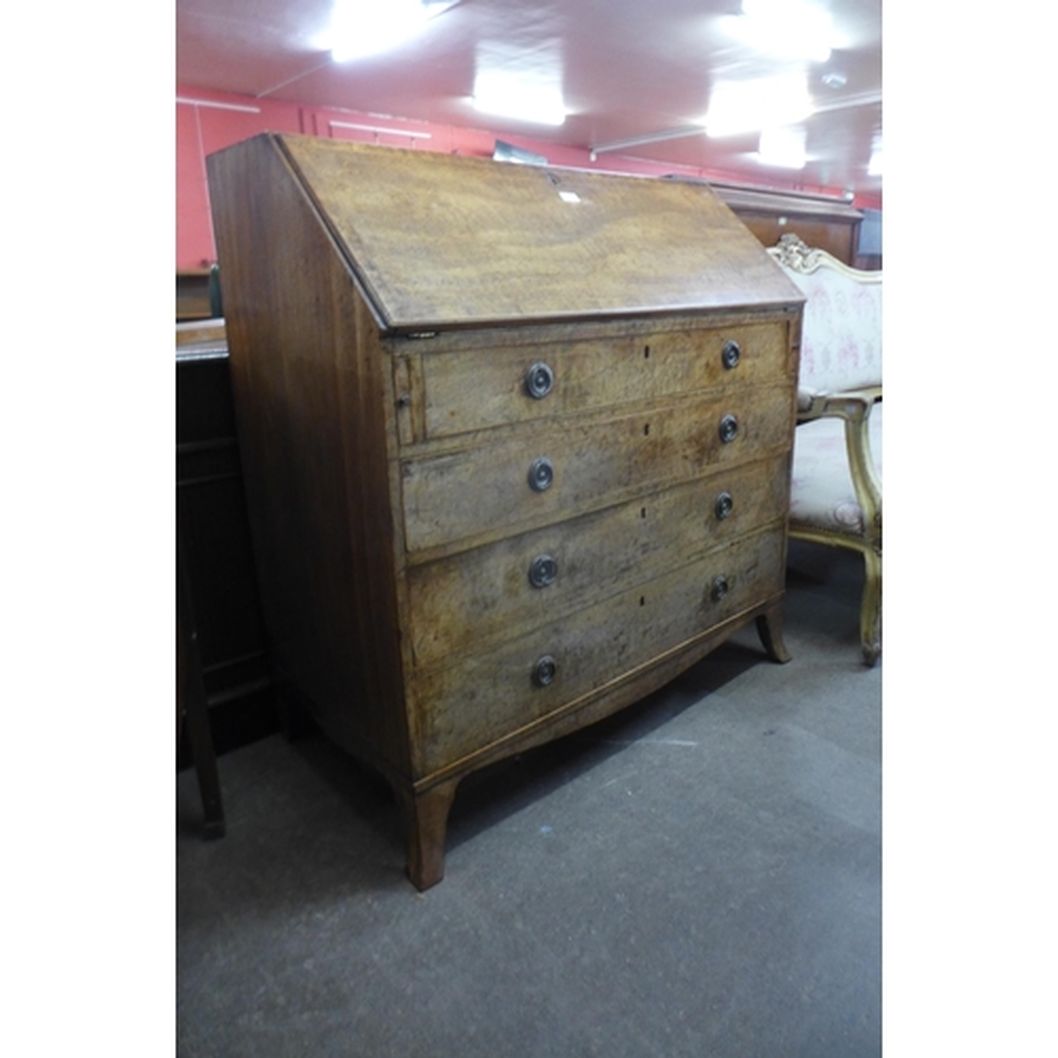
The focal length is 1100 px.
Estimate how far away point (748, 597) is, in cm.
235.3
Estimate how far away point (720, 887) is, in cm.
182.6
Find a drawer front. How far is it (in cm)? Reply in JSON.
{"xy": [589, 466], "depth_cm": 187.0}
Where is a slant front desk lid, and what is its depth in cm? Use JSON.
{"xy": [525, 240], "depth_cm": 181.8}
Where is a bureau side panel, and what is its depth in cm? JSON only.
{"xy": [309, 449], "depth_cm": 180.7}
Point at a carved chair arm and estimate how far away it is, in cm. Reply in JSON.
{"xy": [853, 443], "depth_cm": 238.7}
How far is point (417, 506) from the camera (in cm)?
164.9
